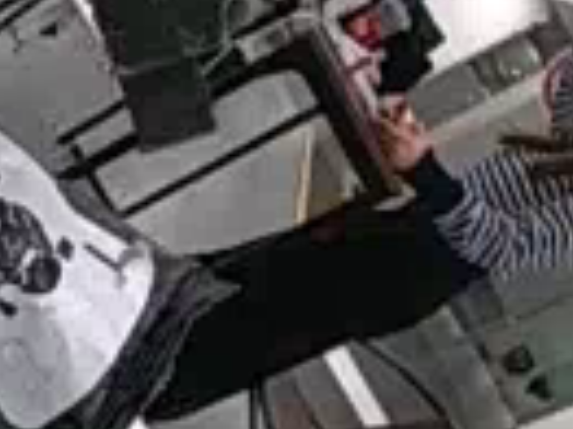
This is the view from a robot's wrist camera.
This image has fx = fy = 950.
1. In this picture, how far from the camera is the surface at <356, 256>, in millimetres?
1879 millimetres
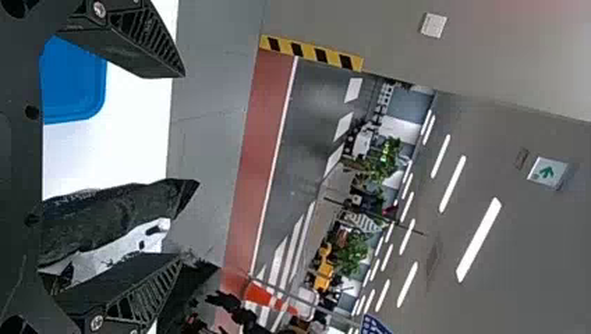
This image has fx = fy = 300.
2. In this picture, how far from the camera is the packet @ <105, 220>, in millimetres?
182 millimetres
